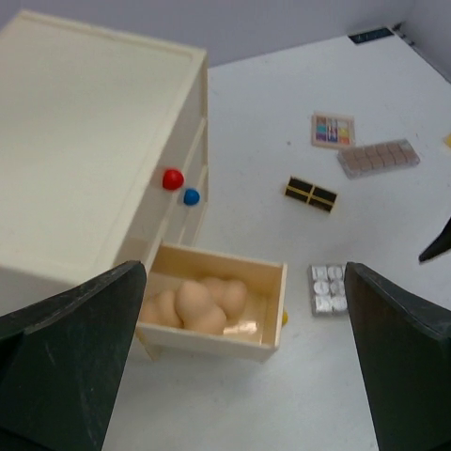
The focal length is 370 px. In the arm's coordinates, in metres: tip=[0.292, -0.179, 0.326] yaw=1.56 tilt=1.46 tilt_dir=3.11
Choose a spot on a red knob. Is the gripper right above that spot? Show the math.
Red knob: at (172, 178)
Where the gripper would land: (218, 393)
Offset right in the image ≈ -0.050 m
Offset up in the image ≈ 0.125 m
Image right, in the arm's axes = (cos(yaw), sin(yaw)) = (cos(1.56), sin(1.56)) = (0.011, 1.000)
Image up, in the arm's axes = (-sin(yaw), cos(yaw)) = (-1.000, 0.011)
Move = offset right * image right + offset up * image up = -0.050 * (0.011, 1.000) + 0.125 * (-1.000, 0.011) = (-0.126, -0.049) m
Goal = tip + move = (0.292, -0.179) + (-0.126, -0.049) = (0.166, -0.228) m
Distance to move = sqrt((-0.126)^2 + (-0.049)^2) = 0.135 m
Lined up (within 0.02 m)? 0.135 >= 0.02, so no
